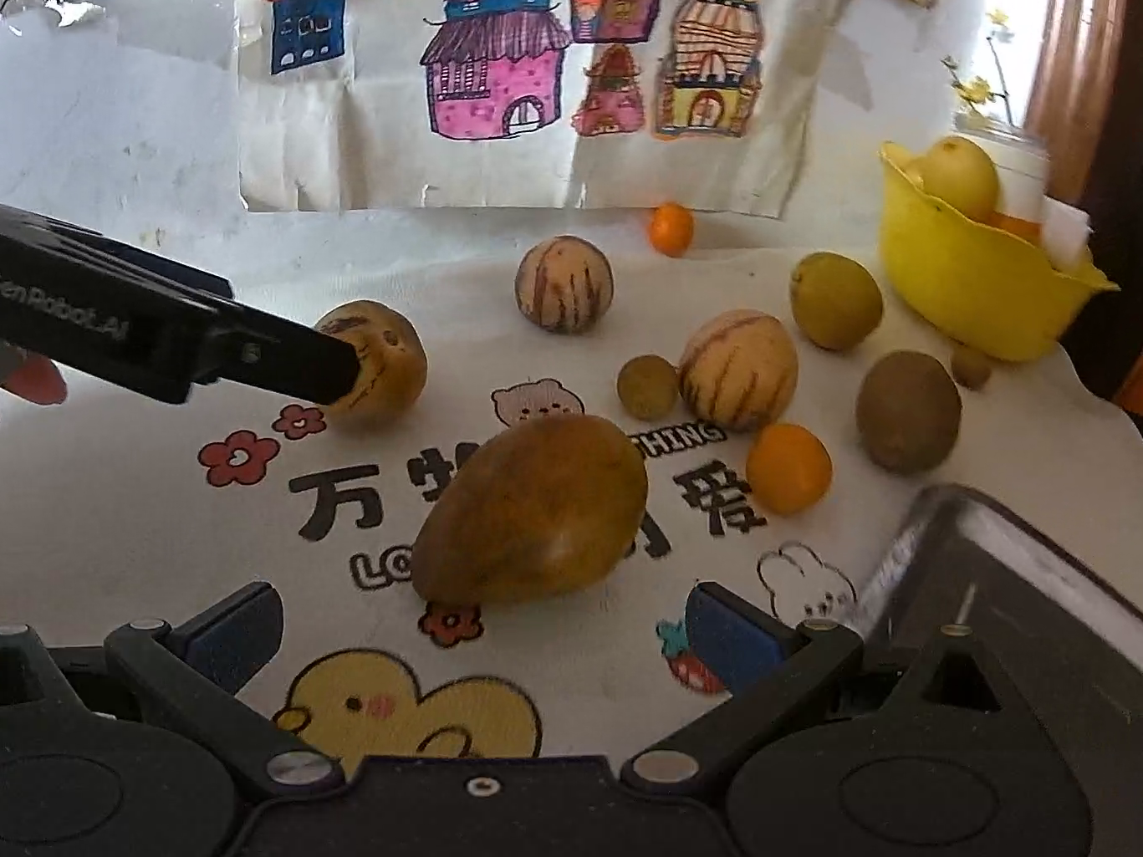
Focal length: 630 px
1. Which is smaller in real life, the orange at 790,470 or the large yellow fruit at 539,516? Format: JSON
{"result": "orange"}
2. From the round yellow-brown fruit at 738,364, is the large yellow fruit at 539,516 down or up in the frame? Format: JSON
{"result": "down"}
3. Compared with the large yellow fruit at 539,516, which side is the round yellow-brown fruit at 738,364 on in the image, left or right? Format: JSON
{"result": "right"}
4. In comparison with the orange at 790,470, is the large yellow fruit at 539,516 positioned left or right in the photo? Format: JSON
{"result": "left"}
